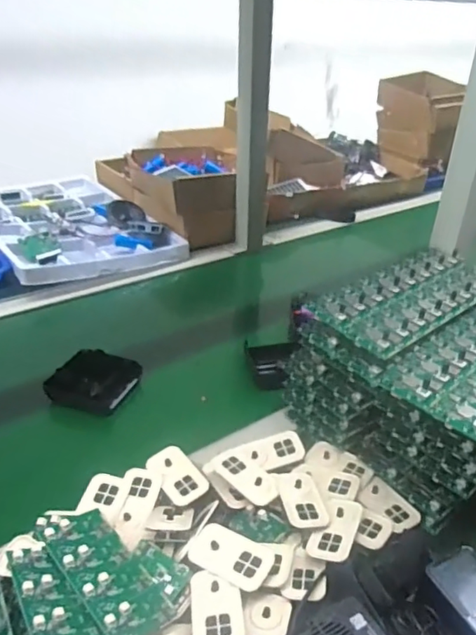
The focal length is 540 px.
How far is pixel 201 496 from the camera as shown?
0.544m

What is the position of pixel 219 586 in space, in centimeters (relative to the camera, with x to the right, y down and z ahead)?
(-1.3, 22.9, 44.0)

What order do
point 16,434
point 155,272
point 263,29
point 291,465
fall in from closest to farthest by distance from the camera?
point 291,465
point 16,434
point 263,29
point 155,272

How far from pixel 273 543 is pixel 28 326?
0.624 meters

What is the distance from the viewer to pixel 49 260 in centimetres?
97.2

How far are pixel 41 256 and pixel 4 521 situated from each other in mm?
457

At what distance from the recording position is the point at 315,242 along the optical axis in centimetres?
122.8

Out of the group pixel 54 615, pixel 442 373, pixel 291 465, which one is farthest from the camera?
pixel 291 465

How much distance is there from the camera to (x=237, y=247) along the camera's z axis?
1099 millimetres

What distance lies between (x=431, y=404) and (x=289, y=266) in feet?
2.534

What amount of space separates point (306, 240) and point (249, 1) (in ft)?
1.543

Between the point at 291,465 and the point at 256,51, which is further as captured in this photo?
the point at 256,51

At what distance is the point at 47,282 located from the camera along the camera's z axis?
3.037ft

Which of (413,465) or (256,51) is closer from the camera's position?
(413,465)

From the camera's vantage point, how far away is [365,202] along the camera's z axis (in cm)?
128.7

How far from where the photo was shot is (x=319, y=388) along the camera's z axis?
603 mm

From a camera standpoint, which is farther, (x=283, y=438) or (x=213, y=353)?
(x=213, y=353)

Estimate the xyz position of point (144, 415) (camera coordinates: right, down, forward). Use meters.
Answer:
(-0.120, 0.140, 0.745)

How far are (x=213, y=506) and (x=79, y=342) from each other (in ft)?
1.824

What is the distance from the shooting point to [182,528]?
495 mm

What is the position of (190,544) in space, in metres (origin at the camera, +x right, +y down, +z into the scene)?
(-0.040, 0.208, 0.480)

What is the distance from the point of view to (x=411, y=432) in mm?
503

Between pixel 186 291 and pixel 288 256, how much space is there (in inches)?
10.06
